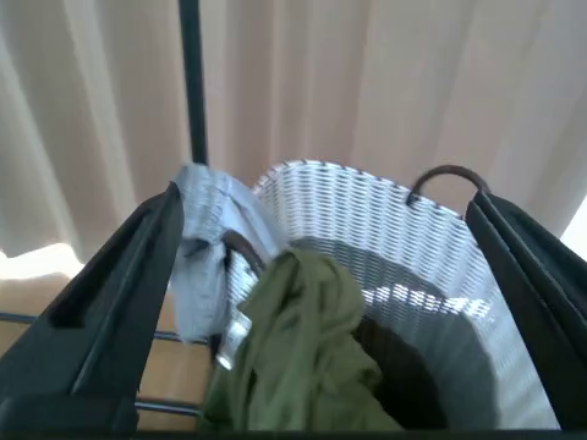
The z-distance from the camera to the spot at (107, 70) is 742 millimeters.
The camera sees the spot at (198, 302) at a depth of 451 millimeters.
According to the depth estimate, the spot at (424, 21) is 694 millimeters from the camera.
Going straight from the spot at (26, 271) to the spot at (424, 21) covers 1026 millimeters.
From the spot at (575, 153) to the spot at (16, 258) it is 1270 millimeters.
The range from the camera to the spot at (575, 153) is 782 millimeters.
